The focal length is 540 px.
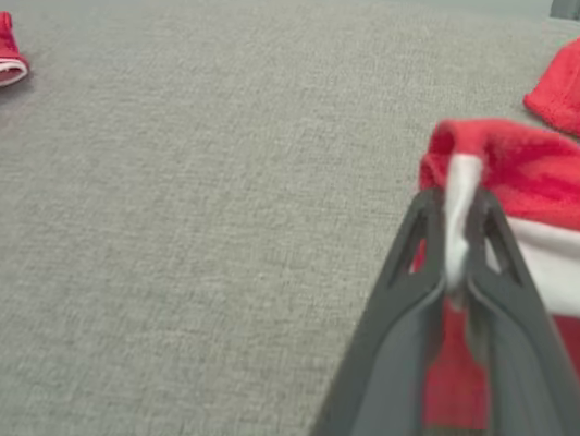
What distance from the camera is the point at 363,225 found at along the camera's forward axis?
0.673 feet

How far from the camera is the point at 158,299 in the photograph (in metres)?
0.20

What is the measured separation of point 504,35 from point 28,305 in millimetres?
284

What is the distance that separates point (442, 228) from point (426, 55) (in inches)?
9.00

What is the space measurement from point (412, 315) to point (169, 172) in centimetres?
17.9

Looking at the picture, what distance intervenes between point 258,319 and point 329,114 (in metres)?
0.11

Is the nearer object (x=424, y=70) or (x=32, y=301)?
(x=32, y=301)

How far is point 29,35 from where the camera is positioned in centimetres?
34.3

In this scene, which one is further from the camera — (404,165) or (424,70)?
(424,70)

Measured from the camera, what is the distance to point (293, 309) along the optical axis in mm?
185

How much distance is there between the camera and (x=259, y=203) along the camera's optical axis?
220 millimetres

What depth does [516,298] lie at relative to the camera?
0.242 feet

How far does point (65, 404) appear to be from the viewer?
0.18m

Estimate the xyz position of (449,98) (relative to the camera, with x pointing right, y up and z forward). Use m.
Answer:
(0.079, 0.060, 0.257)

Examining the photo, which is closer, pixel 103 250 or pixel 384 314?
pixel 384 314

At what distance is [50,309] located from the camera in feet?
0.65

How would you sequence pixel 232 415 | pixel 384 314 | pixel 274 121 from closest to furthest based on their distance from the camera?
1. pixel 384 314
2. pixel 232 415
3. pixel 274 121

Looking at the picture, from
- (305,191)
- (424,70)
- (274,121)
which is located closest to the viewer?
(305,191)

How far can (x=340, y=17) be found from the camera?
13.09 inches

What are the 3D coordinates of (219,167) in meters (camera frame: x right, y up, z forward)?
(-0.028, 0.021, 0.237)

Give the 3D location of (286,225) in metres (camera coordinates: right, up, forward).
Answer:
(-0.001, -0.003, 0.210)

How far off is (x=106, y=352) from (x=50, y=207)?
73 mm

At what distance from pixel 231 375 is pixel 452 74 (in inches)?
7.41
